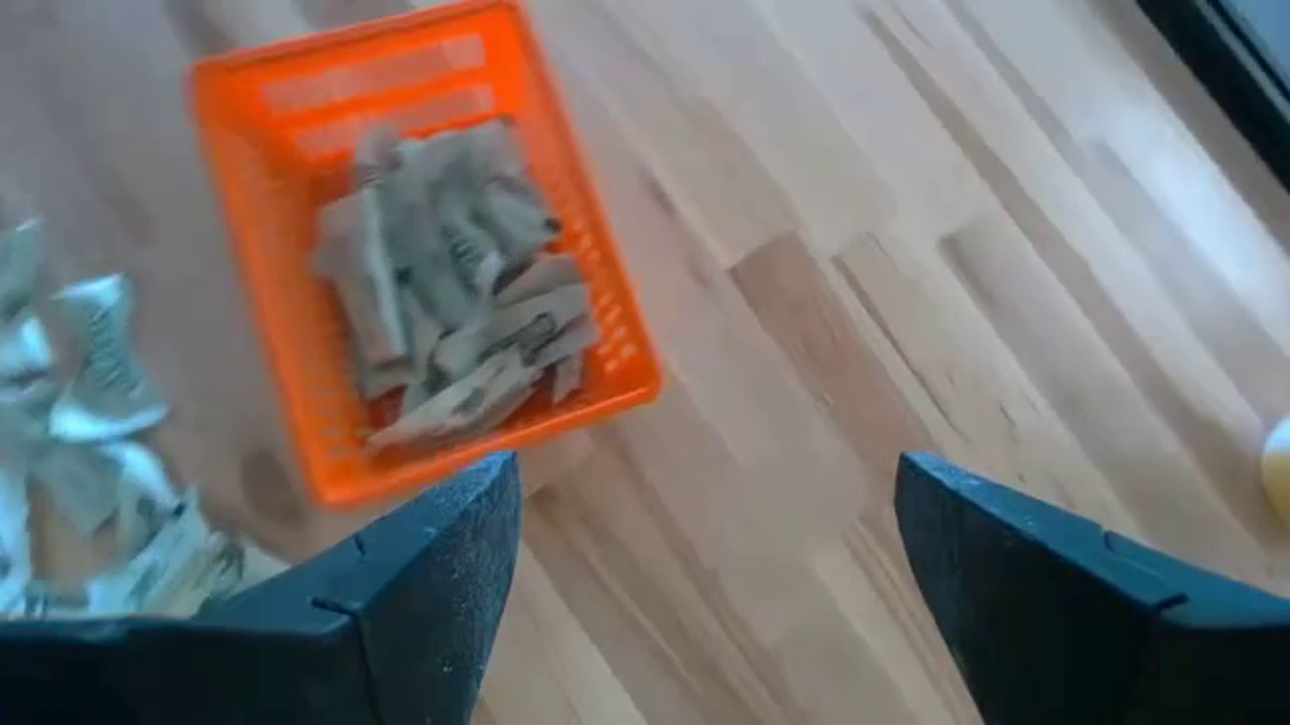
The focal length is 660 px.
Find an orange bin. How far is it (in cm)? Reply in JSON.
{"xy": [428, 71], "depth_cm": 23.8}
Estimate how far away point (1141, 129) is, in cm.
32.6
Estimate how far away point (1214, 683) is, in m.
0.05
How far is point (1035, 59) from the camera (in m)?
0.32
